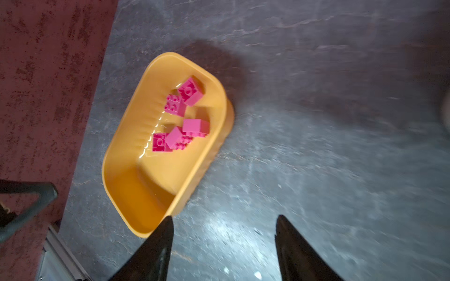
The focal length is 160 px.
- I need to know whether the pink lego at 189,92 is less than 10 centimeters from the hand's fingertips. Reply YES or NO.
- NO.
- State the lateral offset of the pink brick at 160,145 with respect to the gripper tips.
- 10.6 centimeters left.
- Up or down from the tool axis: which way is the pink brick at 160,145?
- Down.
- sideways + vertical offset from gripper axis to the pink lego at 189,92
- 5.2 centimeters left; 2.8 centimeters up.
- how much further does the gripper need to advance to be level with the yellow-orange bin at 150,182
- 18.0 centimeters.
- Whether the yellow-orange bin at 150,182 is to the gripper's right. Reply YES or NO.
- NO.
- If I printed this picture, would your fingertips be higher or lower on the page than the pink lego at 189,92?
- Lower.
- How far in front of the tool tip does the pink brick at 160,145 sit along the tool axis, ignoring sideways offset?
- 18.2 centimeters.
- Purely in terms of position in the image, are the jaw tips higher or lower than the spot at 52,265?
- Higher.
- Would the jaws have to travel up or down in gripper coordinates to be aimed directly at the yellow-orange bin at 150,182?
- Down.
